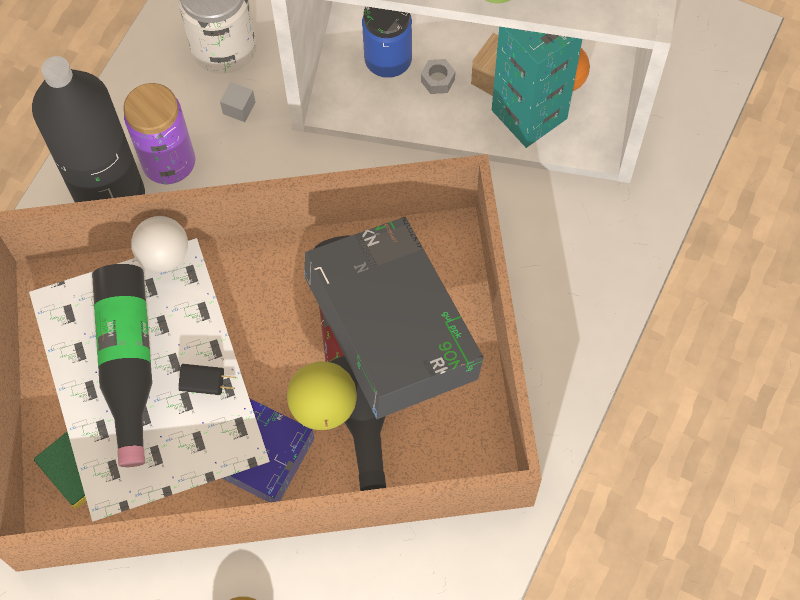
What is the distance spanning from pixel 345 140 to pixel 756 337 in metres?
0.91

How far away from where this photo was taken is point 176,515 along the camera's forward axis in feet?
5.30

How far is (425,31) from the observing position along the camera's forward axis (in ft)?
6.43

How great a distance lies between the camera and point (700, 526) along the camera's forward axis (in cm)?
236.8

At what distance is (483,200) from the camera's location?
5.818 feet

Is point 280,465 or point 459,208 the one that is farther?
point 459,208

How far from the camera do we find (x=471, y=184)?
1.82 metres

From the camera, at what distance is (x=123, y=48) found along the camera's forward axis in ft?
6.48

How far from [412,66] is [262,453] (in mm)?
557

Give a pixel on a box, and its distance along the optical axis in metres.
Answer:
(533, 81), 1.744 metres

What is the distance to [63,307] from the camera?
5.859 ft

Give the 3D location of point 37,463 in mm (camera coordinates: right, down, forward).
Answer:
(-420, 190, 1734)

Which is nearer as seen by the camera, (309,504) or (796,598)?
(309,504)

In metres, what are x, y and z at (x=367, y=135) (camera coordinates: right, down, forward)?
(-0.041, -0.209, 1.903)

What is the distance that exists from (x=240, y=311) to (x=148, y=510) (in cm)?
26.6

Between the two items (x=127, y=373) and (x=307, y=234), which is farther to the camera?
(x=307, y=234)

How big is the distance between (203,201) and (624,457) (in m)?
0.95

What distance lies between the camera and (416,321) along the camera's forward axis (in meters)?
1.67
